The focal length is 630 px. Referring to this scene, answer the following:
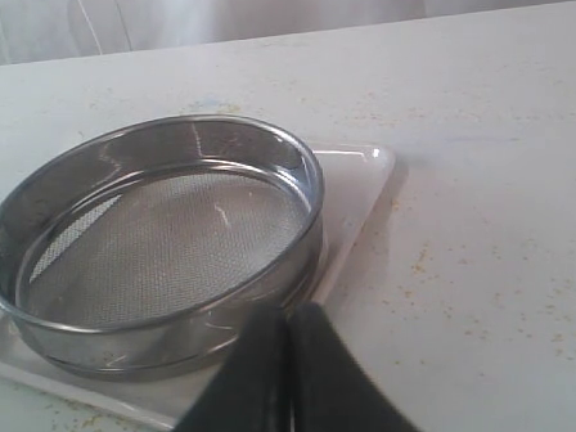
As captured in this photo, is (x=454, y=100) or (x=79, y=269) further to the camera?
(x=454, y=100)

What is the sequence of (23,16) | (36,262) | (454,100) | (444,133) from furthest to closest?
1. (23,16)
2. (454,100)
3. (444,133)
4. (36,262)

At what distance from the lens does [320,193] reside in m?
0.362

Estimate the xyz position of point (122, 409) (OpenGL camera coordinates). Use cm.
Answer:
(-8.3, -9.7, -32.4)

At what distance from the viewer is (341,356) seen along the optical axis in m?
0.095

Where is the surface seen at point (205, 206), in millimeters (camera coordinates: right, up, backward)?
(-60, 7, -457)

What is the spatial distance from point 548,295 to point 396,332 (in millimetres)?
83

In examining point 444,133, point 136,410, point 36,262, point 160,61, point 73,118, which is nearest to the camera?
point 136,410

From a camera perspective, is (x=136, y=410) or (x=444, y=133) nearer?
(x=136, y=410)

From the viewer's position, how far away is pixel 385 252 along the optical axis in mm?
392

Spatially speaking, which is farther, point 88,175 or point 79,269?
point 88,175

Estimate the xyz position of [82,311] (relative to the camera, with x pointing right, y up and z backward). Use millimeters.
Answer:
(-126, -59, -393)

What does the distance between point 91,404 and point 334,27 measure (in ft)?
1.869

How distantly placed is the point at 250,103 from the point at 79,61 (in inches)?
11.76

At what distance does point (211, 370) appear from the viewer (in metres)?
0.337

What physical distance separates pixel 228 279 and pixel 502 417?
171mm

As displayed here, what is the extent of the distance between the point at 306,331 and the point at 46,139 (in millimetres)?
565

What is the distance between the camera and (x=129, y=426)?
32.2cm

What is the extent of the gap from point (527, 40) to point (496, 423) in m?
0.417

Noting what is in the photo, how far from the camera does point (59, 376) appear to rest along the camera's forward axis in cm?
35.5

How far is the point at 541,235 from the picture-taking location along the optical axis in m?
0.380

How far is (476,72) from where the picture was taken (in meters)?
0.560

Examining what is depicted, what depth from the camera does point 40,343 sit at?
0.334m
